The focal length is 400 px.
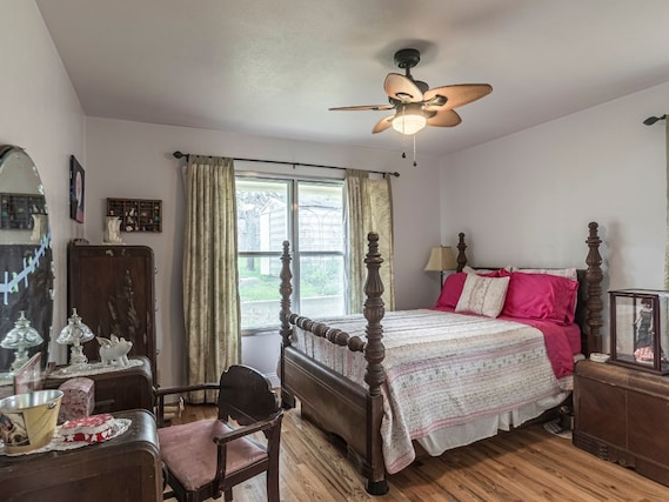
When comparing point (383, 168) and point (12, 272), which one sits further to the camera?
point (383, 168)

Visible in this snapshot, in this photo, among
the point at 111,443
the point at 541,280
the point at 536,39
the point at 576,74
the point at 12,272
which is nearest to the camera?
the point at 111,443

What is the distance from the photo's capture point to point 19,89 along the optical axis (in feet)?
5.45

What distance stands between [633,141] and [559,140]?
0.65 meters

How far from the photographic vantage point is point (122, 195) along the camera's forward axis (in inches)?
144

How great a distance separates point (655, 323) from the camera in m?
2.57

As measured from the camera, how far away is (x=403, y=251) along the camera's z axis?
4954 mm

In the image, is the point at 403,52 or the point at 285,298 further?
the point at 285,298

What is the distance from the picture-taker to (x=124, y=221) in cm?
363

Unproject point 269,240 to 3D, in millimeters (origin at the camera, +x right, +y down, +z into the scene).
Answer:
(-695, -114, 4312)

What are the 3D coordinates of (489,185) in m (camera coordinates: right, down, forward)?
(1.75, -0.74, 4.52)

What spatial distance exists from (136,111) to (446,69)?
2.54 metres

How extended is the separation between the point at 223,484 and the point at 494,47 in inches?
106

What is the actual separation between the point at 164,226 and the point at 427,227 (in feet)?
10.2

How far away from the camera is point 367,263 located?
2.41m

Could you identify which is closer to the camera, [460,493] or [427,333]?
[460,493]

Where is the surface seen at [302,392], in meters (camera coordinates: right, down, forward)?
(-0.26, 1.14, 3.24)

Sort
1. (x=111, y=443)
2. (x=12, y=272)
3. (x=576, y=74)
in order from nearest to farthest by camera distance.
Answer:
(x=111, y=443), (x=12, y=272), (x=576, y=74)

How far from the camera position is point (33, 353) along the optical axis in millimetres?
1652

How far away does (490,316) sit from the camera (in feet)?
12.0

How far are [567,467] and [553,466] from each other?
3.3 inches

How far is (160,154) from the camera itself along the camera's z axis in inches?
150

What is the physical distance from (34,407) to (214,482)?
816 millimetres
